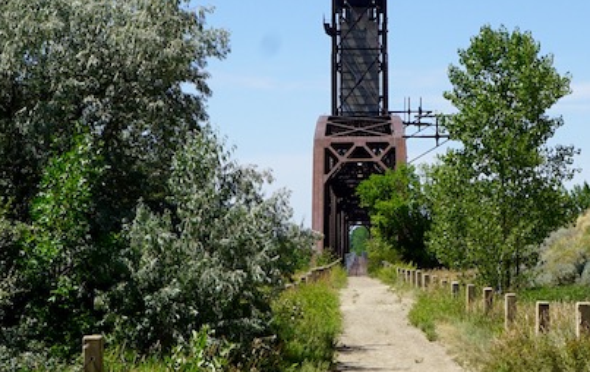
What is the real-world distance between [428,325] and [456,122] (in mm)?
5264

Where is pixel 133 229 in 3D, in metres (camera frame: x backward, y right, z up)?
(-15.18, -2.12, -0.57)

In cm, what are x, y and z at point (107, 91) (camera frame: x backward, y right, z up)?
(-1687, -275, 140)

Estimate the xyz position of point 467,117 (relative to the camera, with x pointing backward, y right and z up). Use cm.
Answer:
(-2681, 412, 162)

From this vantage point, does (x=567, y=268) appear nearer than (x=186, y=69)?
No

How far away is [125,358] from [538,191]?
14.7m

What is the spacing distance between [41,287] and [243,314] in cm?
274

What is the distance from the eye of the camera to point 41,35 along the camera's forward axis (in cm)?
1632

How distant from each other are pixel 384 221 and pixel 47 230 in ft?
173

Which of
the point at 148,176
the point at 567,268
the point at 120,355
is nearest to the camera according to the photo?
the point at 120,355

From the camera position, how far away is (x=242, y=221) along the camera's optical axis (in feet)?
50.5

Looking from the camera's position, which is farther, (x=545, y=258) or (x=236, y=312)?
(x=545, y=258)

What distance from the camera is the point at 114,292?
1492 centimetres

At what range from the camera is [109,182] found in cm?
1683

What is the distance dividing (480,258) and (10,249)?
14206mm

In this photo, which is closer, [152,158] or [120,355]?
[120,355]

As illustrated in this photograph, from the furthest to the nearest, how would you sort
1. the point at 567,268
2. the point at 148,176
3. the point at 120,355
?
the point at 567,268
the point at 148,176
the point at 120,355

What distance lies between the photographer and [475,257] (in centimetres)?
2766

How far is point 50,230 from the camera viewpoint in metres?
15.4

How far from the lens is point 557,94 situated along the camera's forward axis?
2653 cm

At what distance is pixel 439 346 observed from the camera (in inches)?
862

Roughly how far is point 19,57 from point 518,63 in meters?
13.6

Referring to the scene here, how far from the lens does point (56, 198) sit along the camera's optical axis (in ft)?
50.5
